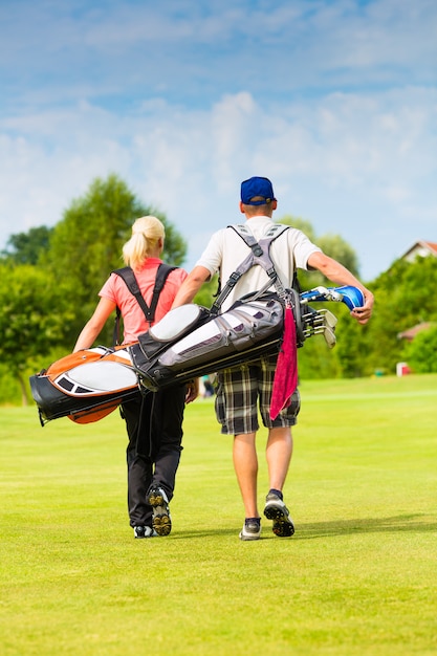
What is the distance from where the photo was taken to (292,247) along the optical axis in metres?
10.9

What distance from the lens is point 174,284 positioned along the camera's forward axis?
38.7 feet

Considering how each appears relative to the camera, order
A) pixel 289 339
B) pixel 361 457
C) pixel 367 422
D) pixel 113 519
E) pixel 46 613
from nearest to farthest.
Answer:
pixel 46 613
pixel 289 339
pixel 113 519
pixel 361 457
pixel 367 422

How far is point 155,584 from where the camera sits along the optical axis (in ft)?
25.5

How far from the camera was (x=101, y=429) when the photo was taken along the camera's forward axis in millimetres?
44044

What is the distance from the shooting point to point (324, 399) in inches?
2377

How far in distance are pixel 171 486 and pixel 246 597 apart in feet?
14.8

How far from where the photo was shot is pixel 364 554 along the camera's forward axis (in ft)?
30.0

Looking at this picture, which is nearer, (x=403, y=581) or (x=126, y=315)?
(x=403, y=581)

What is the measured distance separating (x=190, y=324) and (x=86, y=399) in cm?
89

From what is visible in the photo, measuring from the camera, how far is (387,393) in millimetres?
67317

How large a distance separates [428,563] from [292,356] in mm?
2028

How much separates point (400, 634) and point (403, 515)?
6970 millimetres

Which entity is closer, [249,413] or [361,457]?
[249,413]

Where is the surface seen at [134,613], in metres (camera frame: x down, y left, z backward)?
(1.06, 0.31, -6.72)

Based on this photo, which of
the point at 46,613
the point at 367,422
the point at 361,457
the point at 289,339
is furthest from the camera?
the point at 367,422

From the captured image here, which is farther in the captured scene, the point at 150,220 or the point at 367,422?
the point at 367,422

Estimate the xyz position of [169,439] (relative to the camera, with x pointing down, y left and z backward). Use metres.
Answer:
(0.74, 0.33, -12.00)

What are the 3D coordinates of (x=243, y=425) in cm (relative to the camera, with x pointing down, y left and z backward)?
(60, -15, -1100)

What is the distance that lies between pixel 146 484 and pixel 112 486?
22.4 ft

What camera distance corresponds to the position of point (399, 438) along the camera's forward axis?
35.4 m

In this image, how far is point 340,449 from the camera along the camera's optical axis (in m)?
31.8

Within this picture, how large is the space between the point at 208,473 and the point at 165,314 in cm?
1045
